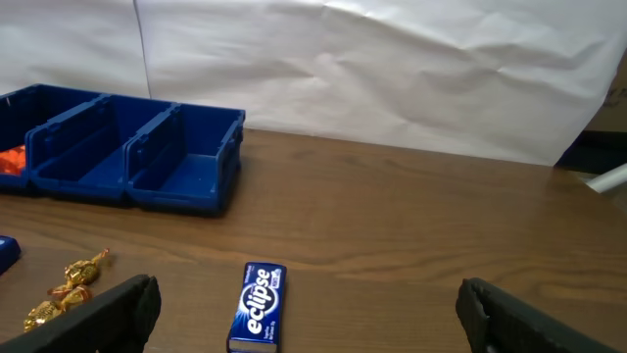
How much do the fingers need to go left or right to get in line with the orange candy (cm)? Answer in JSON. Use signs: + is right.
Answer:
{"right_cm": -34.8}
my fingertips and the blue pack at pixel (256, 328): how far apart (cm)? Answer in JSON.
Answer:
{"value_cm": 17.0}
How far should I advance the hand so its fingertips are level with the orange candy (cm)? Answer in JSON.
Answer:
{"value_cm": 25.6}
